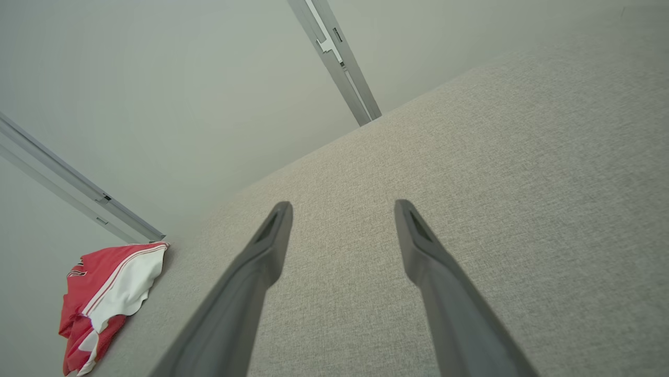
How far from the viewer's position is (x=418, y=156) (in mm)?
303

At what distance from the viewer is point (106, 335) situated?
0.378 metres

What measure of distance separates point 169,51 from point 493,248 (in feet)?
2.737

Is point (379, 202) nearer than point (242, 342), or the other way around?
point (242, 342)

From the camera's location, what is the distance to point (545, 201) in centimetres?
19.1

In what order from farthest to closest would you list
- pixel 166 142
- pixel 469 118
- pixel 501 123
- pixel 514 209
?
pixel 166 142
pixel 469 118
pixel 501 123
pixel 514 209

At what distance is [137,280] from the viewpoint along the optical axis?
426mm

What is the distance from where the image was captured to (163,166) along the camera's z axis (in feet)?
2.888

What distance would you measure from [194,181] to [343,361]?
90.0 centimetres

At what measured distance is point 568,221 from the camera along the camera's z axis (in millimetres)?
174

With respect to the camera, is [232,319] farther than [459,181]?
No

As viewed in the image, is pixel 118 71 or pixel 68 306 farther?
pixel 118 71

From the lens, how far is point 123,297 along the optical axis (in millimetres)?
406

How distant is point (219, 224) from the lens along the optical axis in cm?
47.2

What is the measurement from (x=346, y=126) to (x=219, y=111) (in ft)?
1.247

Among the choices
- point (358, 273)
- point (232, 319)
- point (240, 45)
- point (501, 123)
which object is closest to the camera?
point (232, 319)

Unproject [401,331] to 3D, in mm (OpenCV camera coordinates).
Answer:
(48, 104, 184)

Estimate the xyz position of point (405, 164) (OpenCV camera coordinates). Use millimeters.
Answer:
(84, -26, 304)

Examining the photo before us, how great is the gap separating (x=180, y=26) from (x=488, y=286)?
0.820 m

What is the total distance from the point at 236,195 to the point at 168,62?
44.8 cm

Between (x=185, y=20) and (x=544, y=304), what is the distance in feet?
2.755

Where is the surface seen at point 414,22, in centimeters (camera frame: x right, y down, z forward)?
(19.5, -40.0, 61.9)

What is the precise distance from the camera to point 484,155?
0.253m
